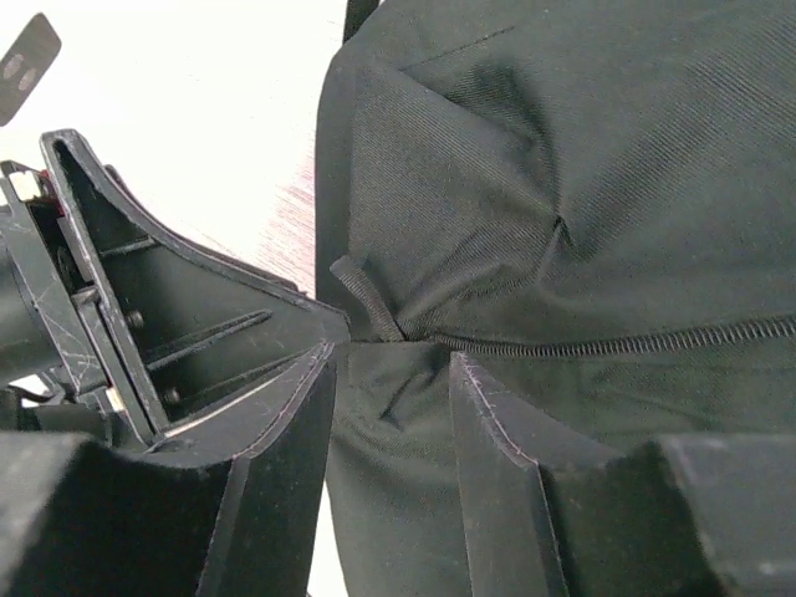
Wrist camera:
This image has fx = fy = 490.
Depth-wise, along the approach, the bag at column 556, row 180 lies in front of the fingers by 0.085 m.
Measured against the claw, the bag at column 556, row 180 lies right.
